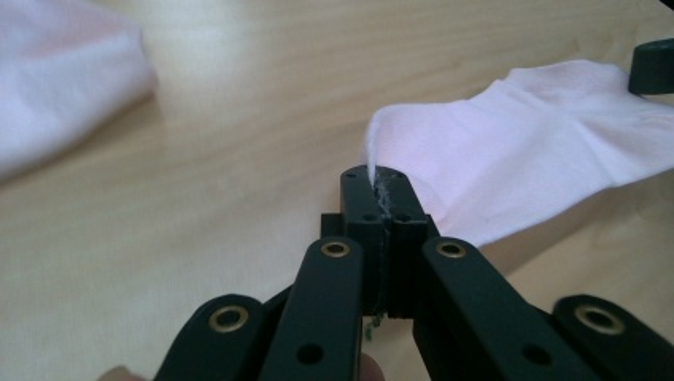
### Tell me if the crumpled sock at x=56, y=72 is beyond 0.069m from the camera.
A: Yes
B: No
A

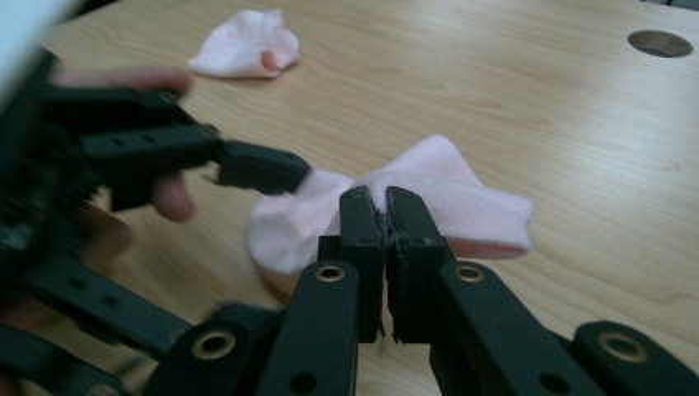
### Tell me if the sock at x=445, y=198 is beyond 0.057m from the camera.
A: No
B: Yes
B

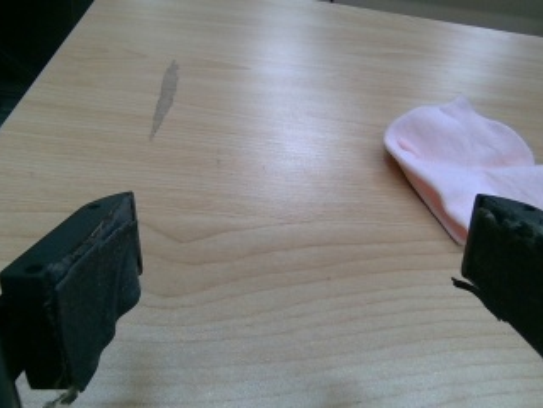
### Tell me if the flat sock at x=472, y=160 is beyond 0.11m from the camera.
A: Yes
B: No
A

